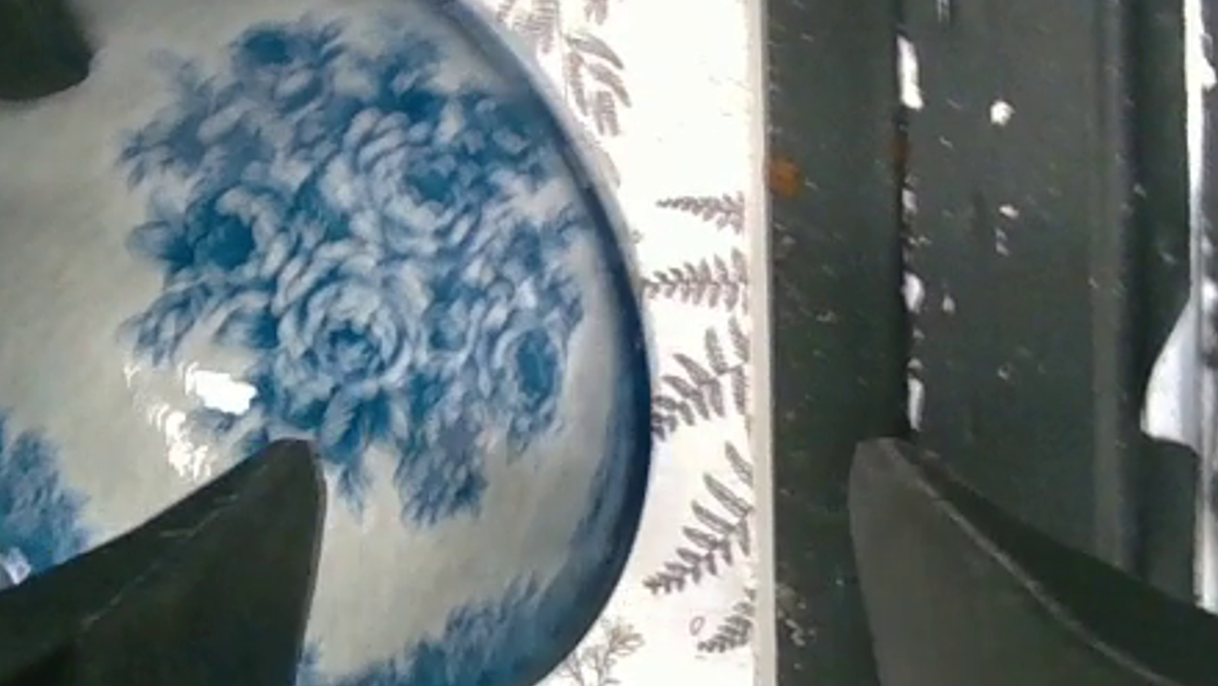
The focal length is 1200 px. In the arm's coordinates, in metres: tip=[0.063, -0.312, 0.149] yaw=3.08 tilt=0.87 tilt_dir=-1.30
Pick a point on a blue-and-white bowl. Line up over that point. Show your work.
Blue-and-white bowl: at (195, 261)
Going straight down, the gripper lands at: (635, 430)
Gap right in the picture ≈ -0.077 m
Gap up in the picture ≈ 0.022 m
Picture right, in the arm's axes = (cos(yaw), sin(yaw)) = (cos(3.08), sin(3.08)) = (-0.998, 0.062)
Picture up, in the arm's axes = (-sin(yaw), cos(yaw)) = (-0.062, -0.998)
Move = gap right × picture right + gap up × picture up = -0.077 × (-0.998, 0.062) + 0.022 × (-0.062, -0.998) = (0.075, -0.027) m
New position = tip + move = (0.063, -0.312) + (0.075, -0.027) = (0.138, -0.339) m
Distance to move = √(0.075² + (-0.027)²) = 0.080 m
Already lined up (within 0.02 m)? 0.080 ≥ 0.02, so no
